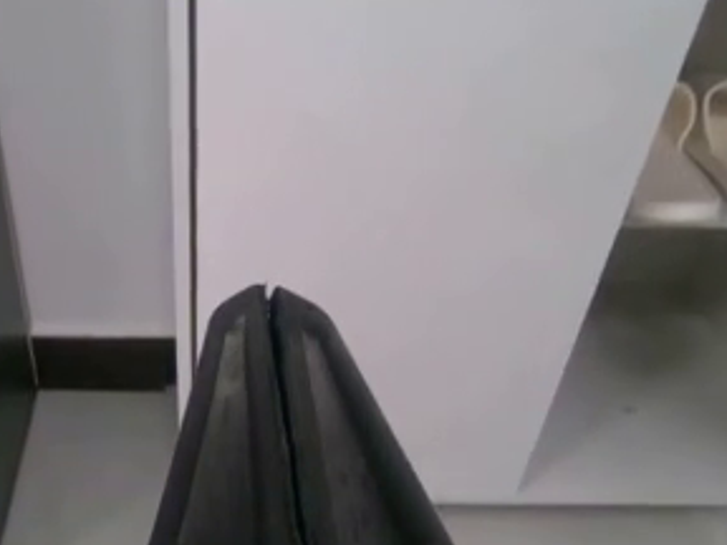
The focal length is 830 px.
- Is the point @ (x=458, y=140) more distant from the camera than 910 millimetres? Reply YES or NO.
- NO
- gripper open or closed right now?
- closed, fingertips together
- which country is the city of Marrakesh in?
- Marrakesh is in Morocco.
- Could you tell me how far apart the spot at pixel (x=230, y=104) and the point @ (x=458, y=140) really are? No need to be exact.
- roughly 117 millimetres
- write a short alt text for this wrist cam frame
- A black gripper points toward a white cabinet-like unit with a slanted edge and open shelving on the right.
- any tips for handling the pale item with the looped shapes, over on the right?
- Approach it from the open side and grip it gently, keeping clear of the slanted panel edge.
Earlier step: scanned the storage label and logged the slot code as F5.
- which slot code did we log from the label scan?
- slot F5
